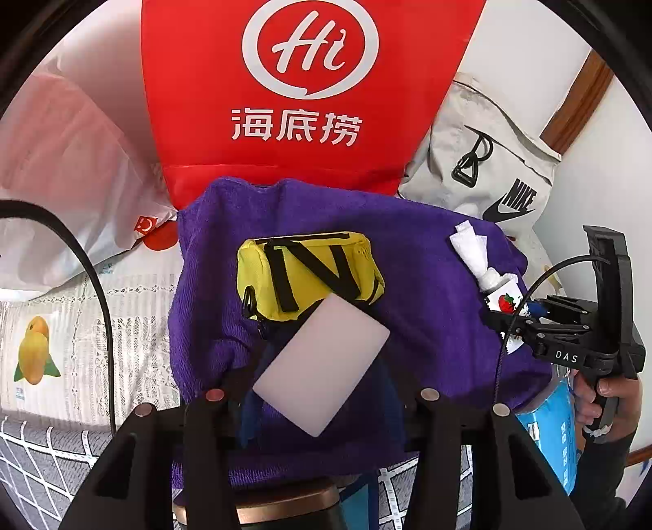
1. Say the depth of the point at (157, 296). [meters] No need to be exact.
0.17
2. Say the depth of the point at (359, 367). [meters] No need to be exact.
0.09
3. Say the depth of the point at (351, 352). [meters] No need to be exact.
0.09
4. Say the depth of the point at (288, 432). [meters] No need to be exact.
0.13
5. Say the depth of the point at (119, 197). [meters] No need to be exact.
0.14
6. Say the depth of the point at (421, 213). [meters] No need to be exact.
0.23
